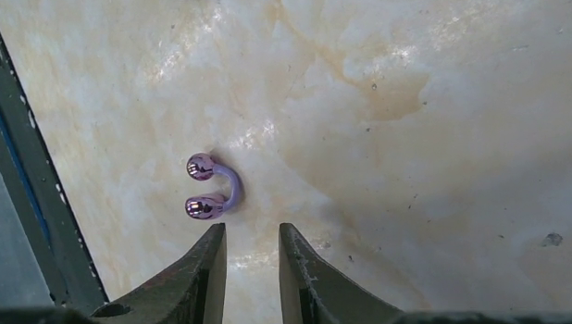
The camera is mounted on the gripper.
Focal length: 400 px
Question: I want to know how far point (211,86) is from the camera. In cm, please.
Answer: 17.3cm

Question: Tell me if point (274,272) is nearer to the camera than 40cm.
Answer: Yes

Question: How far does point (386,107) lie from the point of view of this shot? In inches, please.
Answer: 5.0in

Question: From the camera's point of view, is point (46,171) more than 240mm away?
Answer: Yes

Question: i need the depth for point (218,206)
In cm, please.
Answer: 17.8cm

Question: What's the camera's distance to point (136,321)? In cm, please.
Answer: 6.3cm

